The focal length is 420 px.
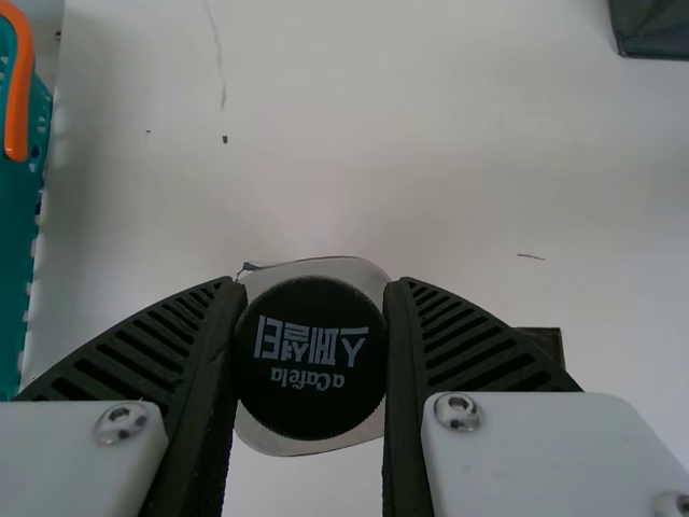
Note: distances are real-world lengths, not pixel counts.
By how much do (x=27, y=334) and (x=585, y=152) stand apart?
450 millimetres

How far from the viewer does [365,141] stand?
33.8 centimetres

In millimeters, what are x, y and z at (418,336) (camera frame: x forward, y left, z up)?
(96, -17, -19)

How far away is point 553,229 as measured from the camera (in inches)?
13.33

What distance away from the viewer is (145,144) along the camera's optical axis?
317mm

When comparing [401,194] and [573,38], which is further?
[573,38]

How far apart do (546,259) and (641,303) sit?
0.277 feet

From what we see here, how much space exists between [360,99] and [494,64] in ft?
0.421

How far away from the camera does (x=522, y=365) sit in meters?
0.086

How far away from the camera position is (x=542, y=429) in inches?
2.54

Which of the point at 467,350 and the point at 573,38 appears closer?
the point at 467,350

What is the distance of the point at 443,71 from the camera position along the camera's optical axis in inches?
14.18

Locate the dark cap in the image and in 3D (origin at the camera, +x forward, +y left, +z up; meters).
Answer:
[310, 361], at (0.101, 0.008, -0.026)

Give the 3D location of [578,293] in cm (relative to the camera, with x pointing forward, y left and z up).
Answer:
(32.8, -18.4, -3.3)

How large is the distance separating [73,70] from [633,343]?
1.592ft

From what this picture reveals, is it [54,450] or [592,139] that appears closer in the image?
[54,450]

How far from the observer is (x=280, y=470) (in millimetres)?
277

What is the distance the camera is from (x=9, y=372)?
10.27 inches
